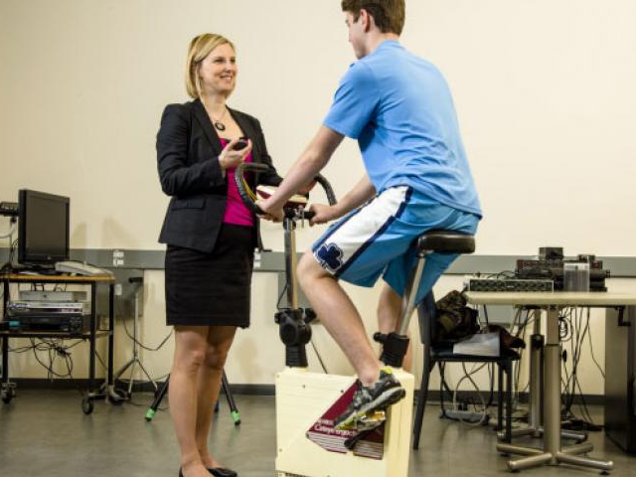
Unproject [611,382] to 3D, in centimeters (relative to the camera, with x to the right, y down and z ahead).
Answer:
(141, 69, 374)

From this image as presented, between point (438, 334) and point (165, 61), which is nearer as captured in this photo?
point (438, 334)

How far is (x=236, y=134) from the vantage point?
2.68 metres

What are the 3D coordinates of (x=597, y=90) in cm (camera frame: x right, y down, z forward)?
(176, -93, 488)

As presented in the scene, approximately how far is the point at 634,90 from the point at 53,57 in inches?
147

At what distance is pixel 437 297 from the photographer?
4863 mm

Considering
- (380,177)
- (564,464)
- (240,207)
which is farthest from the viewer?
(564,464)

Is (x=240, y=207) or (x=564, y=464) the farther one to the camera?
(x=564, y=464)

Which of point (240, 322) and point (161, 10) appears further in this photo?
point (161, 10)

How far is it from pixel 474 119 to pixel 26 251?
2.80 meters

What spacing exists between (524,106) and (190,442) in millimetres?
3298

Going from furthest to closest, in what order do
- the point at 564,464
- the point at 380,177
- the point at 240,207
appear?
the point at 564,464 > the point at 240,207 > the point at 380,177

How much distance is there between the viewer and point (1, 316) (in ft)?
15.8

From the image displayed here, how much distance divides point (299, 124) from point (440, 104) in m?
3.00

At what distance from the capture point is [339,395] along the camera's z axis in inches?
80.3

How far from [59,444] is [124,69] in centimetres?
260

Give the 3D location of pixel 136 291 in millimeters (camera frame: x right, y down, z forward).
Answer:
(-1104, 324, 4727)

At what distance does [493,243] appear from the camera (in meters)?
4.85

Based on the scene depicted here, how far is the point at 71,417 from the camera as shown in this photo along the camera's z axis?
4.04 m

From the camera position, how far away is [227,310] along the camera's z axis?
251 centimetres

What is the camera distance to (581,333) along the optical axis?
4832 mm

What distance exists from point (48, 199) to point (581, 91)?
3.34 metres

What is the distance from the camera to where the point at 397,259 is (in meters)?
2.13
